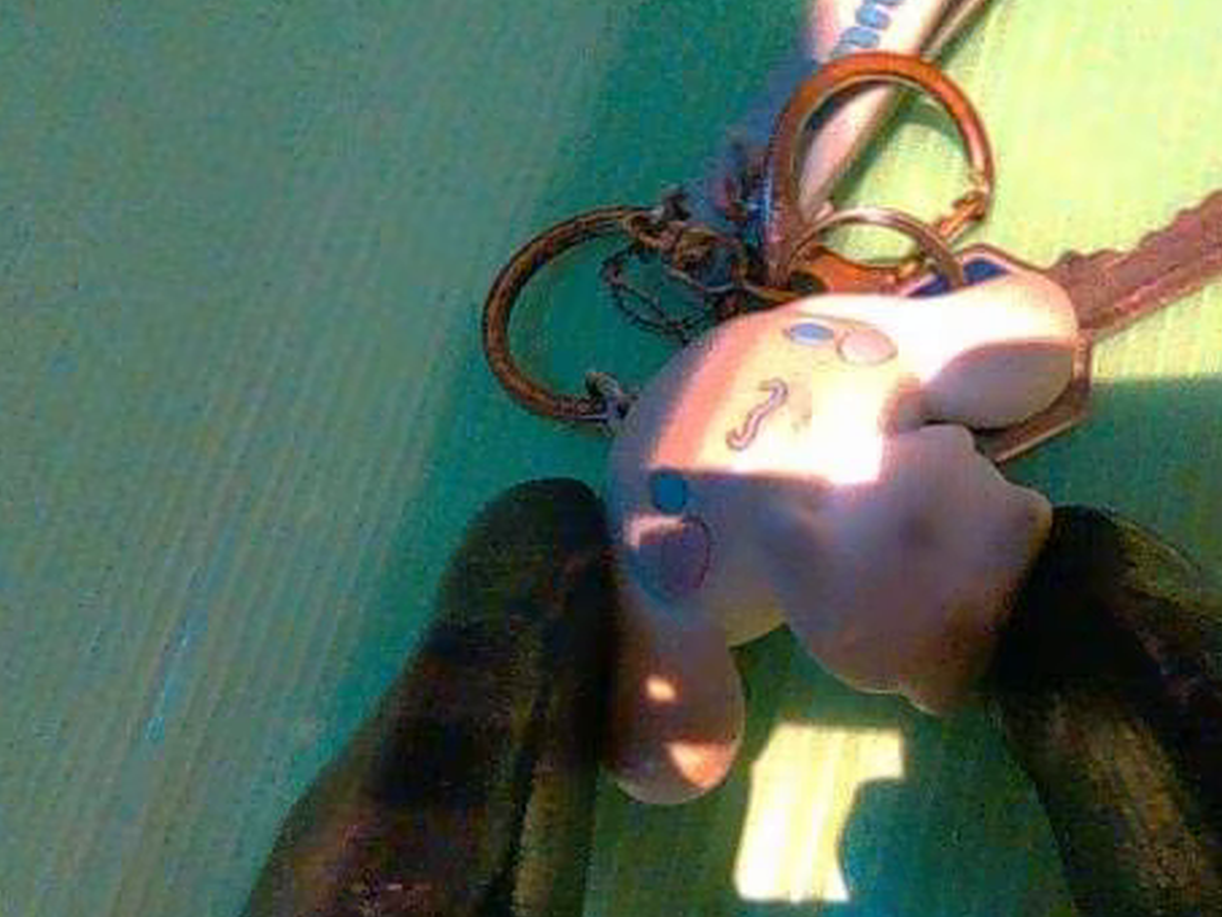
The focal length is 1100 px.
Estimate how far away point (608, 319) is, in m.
0.116
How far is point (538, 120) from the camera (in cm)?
13.0
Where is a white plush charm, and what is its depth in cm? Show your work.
Location: (799, 481)
Opposite edges: (616, 537), (1045, 533)
Size in the image = sqrt((1045 - 616)**2 + (537 - 533)**2) = 429 px
Physical size ~ 3.6 cm
Depth = focal length * physical size / size in the image = 1100 * 3.6 / 429 = 9.2 cm
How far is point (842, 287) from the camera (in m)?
0.105
